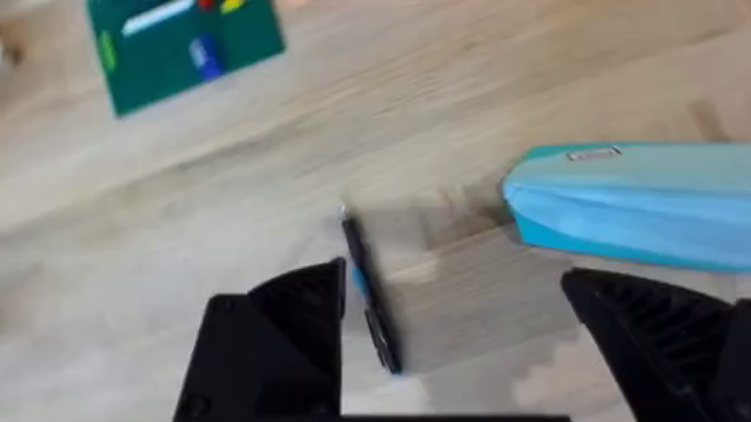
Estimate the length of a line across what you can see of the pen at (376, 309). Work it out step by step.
Real size ≈ 14.2 cm
Endpoints: (344, 206), (396, 373)
Apparent size = √((396 - 344)² + (373 - 206)²) = 175 px
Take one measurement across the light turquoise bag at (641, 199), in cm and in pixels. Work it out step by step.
Real size ≈ 7.7 cm
Endpoints: (640, 261), (642, 144)
Apparent size = √((642 - 640)² + (261 - 144)²) = 117 px
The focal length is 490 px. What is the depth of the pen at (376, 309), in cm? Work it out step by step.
Depth = focal length · real size / apparent size = 490 · 14.2 / 175 = 39.8 cm
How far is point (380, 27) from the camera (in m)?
0.42
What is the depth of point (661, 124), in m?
0.37
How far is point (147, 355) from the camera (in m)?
0.43
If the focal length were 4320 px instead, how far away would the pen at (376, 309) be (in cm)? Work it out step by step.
Depth = focal length · real size / apparent size = 4320 · 14.2 / 175 = 350.5 cm
